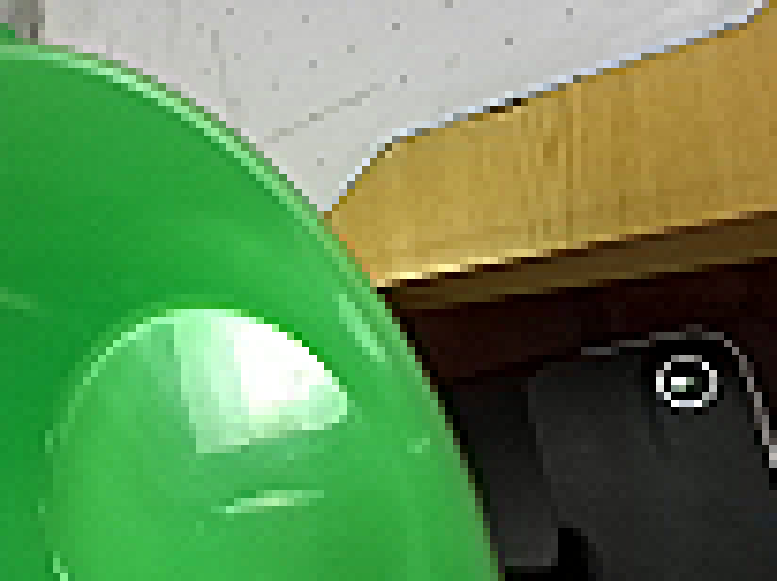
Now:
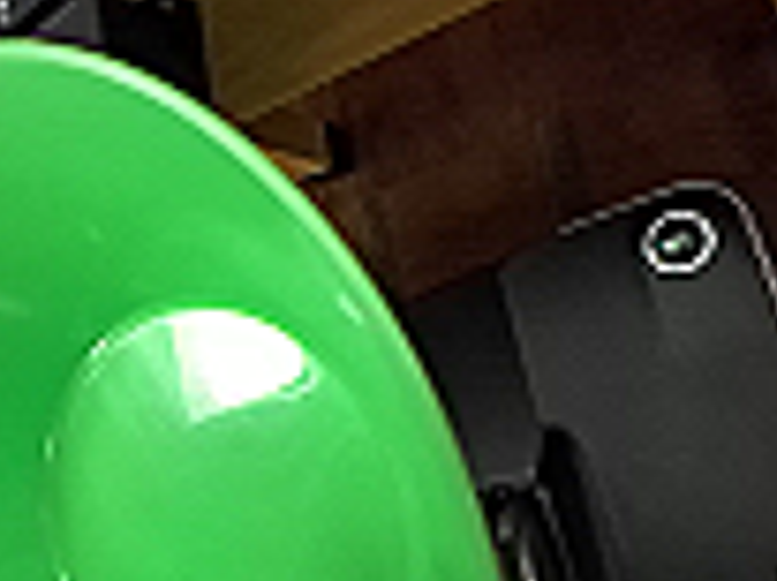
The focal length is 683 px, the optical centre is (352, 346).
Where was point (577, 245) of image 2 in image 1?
[599, 367]
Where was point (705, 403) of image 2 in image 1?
[703, 523]
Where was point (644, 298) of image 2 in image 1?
[654, 424]
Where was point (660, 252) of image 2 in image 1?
[671, 388]
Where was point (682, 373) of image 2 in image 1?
[684, 494]
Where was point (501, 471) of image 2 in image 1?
[519, 555]
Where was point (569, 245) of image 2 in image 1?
[592, 365]
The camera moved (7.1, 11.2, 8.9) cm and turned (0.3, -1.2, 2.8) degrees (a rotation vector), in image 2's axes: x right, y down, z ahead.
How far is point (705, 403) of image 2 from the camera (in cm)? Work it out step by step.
Match in image 1: (703, 523)
Lens distortion: small
Corrected for the turn = (703, 523) rotated by (-0.3, 1.2, -2.8) degrees = (730, 511)
Shift in y = 511 - 403 = 108 px
Pixels from centre = 511 - 346 = 165 px
Depth = (focal length · move down - pixels from centre · move ahead) / shift = (683 · 11.2 - 165 · 8.9) / 108 = (7649.6 - 1468.5) / 108 = 6181.1 / 108 = 57.2 cm
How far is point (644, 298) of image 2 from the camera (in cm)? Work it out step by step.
Match in image 1: (654, 424)
Lens distortion: small
Corrected for the turn = (654, 424) rotated by (-0.3, 1.2, -2.8) degrees = (675, 413)
Shift in y = 413 - 298 = 115 px
Pixels from centre = 413 - 346 = 67 px
Depth = (focal length · move down - pixels from centre · move ahead) / shift = (683 · 11.2 - 67 · 8.9) / 115 = (7649.6 - 596.3) / 115 = 7053.3 / 115 = 61.3 cm
